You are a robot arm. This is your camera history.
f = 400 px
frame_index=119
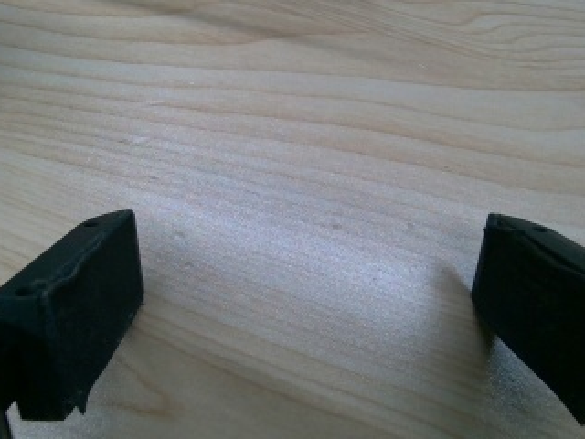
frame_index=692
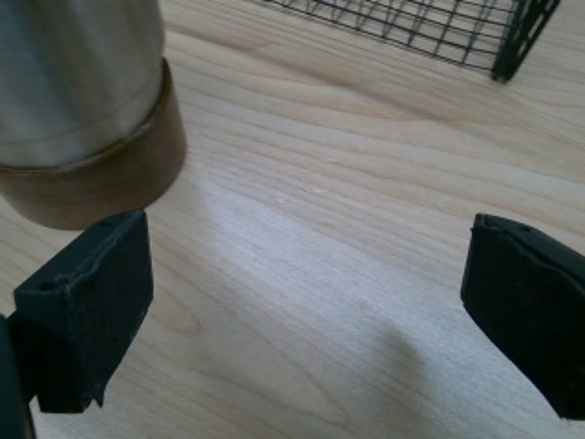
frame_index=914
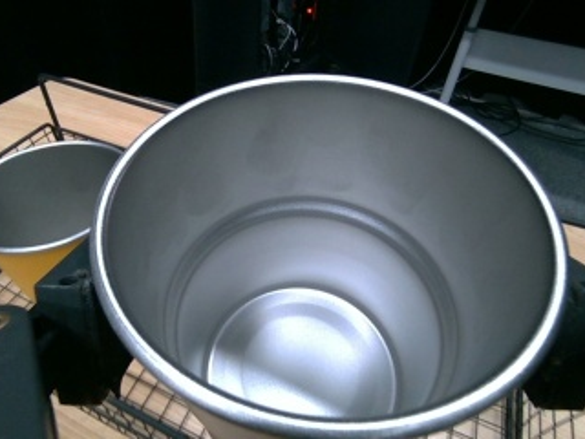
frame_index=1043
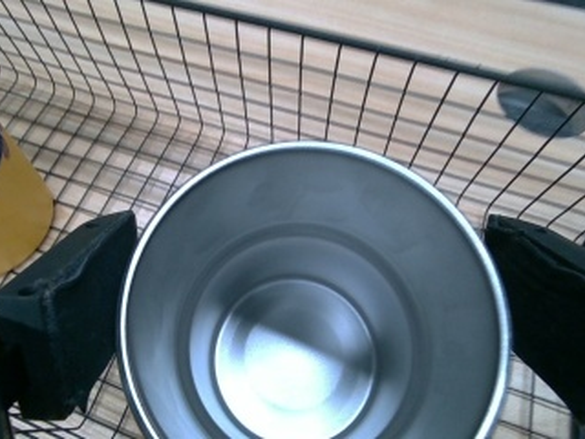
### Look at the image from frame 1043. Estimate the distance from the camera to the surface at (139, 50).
9.2 in.

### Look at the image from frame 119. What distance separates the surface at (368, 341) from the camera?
3.8 in.

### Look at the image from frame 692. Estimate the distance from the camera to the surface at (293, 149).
6.2 in.

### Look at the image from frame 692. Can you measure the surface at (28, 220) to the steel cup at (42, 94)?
2.6 in.

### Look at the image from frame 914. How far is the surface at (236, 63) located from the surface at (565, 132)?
54.0 in.

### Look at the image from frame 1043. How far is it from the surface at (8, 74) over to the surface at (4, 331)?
9.0 in.

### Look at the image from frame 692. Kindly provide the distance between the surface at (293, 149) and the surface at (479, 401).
4.1 in.

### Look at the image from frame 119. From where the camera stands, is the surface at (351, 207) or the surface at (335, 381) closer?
The surface at (335, 381).

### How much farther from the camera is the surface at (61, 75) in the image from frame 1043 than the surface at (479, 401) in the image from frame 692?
4.4 in.

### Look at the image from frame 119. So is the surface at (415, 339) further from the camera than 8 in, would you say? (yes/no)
No.

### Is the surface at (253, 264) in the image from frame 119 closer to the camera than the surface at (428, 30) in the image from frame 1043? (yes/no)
Yes.

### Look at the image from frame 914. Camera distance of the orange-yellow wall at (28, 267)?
6.8 in.

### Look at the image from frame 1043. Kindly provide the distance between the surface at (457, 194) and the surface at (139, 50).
7.7 in.

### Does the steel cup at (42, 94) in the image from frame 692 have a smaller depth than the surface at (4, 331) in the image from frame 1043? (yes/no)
No.

